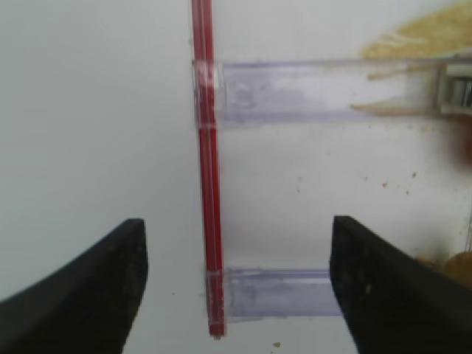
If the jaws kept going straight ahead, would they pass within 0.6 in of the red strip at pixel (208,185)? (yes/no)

no

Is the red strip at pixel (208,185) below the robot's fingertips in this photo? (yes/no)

no

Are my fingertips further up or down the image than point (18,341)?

up

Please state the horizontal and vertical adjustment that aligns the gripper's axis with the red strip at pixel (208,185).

left 0.7 in and down 1.0 in

